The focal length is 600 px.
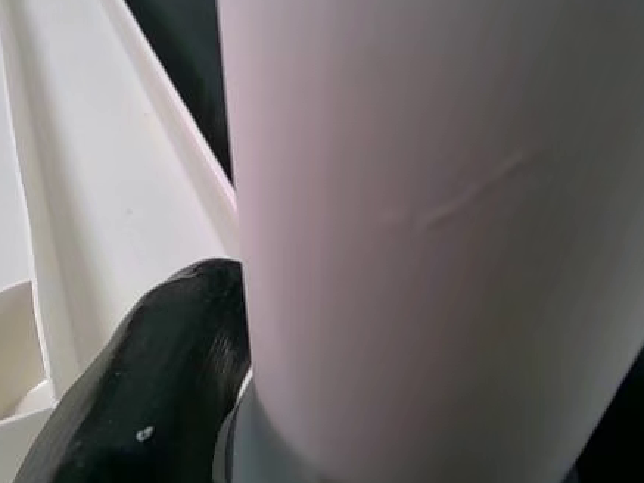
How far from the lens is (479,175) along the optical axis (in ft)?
0.151

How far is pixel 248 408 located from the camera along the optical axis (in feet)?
0.224

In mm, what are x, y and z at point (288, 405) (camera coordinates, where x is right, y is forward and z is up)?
(-3, 59, -16)

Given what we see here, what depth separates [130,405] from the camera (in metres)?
0.060

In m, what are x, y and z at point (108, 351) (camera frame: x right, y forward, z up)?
(-0.024, 0.069, -0.012)

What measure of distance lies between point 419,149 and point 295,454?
1.35 inches

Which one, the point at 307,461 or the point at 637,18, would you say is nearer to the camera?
the point at 637,18

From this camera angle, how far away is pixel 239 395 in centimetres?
7.3

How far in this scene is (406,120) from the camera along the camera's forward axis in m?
0.044

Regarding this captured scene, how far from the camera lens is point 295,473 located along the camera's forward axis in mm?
62

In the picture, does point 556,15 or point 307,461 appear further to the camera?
point 307,461

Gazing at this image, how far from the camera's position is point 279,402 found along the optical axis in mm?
60

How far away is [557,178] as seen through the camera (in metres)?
0.046

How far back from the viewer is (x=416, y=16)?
4.1 centimetres

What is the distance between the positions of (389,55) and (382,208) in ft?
0.041

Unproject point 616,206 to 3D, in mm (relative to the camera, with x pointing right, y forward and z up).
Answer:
(24, 48, 3)
